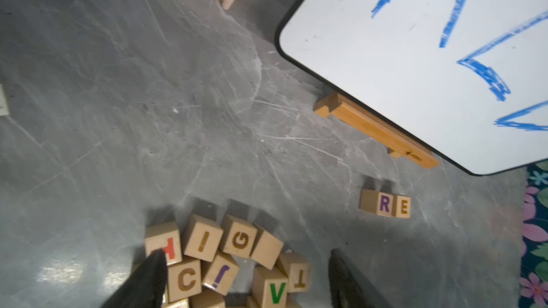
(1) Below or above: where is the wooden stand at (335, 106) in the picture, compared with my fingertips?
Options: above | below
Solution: above
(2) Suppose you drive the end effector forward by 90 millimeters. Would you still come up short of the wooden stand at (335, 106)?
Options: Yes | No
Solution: Yes
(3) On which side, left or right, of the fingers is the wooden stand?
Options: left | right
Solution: right
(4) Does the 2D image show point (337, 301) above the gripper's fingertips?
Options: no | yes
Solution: no
